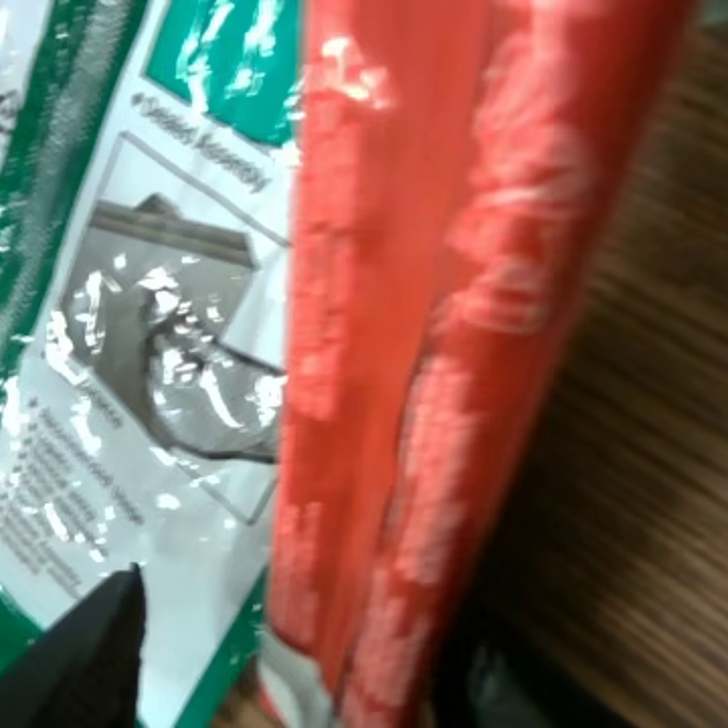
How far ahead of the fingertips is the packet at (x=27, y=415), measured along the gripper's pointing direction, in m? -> 0.034 m
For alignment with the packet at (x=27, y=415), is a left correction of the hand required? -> Yes
